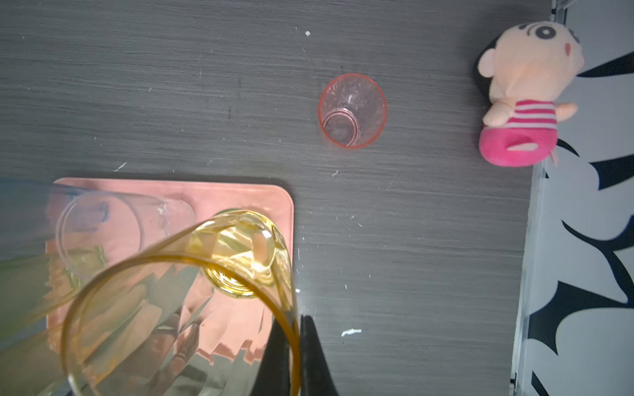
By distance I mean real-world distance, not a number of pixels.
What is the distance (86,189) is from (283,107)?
0.326m

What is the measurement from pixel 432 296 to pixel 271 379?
1.305ft

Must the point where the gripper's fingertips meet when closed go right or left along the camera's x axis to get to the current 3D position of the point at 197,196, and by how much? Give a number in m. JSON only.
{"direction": "left", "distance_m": 0.169}

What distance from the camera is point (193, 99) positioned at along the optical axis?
351 millimetres

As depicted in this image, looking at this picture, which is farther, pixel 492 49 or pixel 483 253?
pixel 483 253

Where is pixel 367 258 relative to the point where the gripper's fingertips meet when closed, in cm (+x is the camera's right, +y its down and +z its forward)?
(10.4, 4.0, 27.1)

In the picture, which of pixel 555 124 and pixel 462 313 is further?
pixel 462 313

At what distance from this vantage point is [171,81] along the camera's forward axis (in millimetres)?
349

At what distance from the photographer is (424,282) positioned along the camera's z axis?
369 millimetres

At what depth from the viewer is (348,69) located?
1.165ft

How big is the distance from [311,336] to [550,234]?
0.543 m

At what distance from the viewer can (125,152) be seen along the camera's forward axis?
351mm

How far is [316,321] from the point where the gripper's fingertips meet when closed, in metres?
0.307

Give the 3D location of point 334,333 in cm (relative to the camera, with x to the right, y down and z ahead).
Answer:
(5.1, 20.9, 36.8)

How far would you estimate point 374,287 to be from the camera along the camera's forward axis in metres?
0.367

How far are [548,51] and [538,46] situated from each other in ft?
0.043

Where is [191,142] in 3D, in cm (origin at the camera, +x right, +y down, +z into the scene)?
(-18.0, -8.6, 35.3)

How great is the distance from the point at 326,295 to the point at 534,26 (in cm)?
44.5

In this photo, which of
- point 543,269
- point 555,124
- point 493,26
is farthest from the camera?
point 543,269

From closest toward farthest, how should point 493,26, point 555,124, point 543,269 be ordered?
point 555,124, point 493,26, point 543,269

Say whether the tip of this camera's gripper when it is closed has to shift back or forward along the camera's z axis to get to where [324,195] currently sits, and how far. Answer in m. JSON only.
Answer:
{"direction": "forward", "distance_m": 0.266}

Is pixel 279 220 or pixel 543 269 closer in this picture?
pixel 279 220

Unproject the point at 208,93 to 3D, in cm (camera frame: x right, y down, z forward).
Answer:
(-15.2, -15.8, 35.1)

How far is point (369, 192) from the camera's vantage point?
1.188 ft

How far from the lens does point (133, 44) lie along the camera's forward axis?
346 mm

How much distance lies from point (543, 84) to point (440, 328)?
1.185 ft

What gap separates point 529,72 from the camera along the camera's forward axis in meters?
0.283
